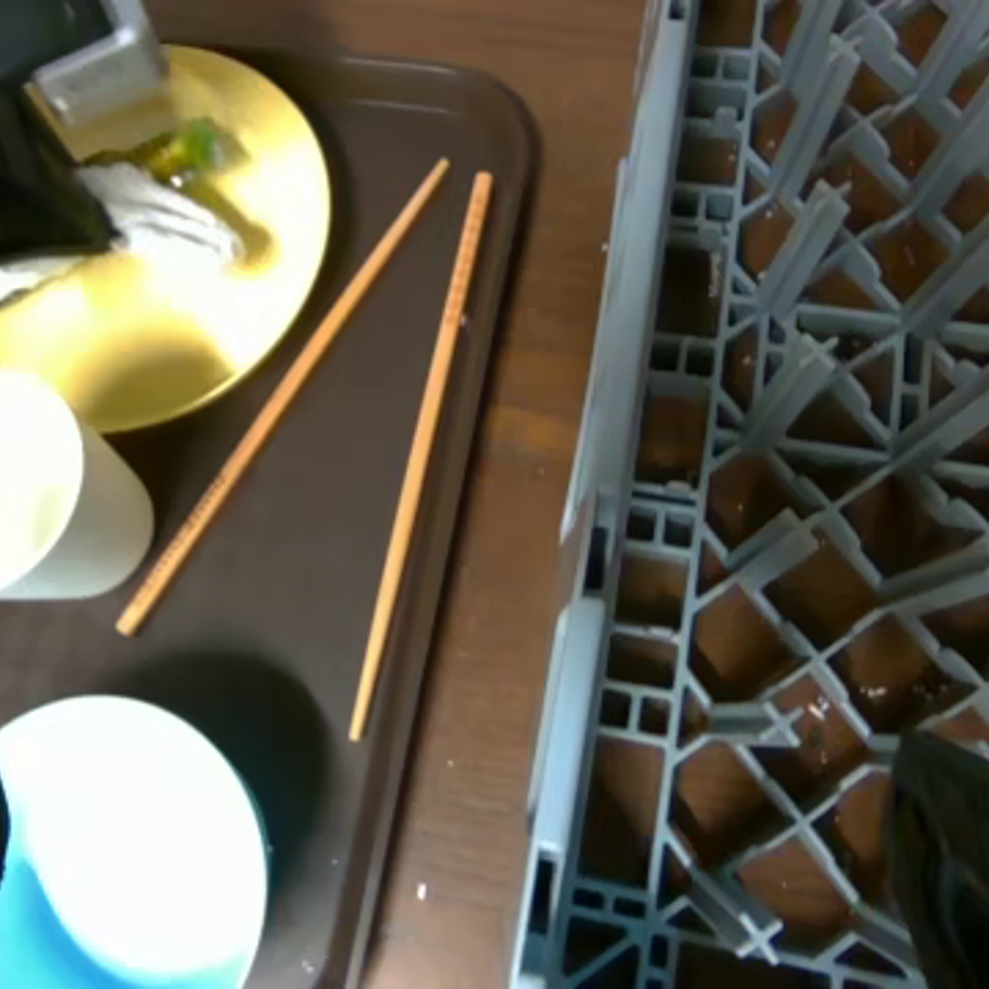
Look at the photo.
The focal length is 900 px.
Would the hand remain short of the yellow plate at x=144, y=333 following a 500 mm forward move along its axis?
No.

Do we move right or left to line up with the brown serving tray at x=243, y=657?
Left.

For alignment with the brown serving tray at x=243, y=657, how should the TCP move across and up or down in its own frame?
71 mm left; 130 mm down.

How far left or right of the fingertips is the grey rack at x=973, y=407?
164 mm right.

